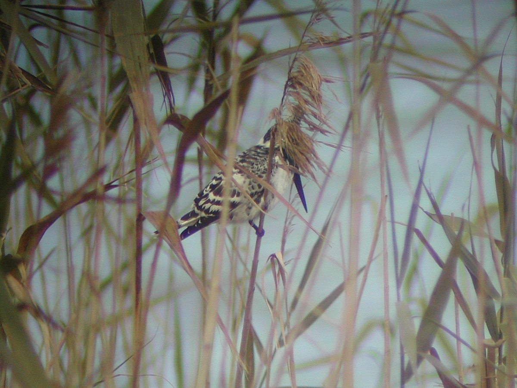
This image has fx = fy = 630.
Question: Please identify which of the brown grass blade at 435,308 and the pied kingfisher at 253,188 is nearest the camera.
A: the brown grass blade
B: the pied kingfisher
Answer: A

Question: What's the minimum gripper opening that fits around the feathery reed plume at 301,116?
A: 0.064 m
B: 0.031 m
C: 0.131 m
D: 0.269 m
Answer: A

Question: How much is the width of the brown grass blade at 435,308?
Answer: 0.018 m.

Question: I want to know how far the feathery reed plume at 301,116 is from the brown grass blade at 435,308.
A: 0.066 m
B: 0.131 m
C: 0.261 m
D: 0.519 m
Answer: C

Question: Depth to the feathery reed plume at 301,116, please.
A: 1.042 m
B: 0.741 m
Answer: B

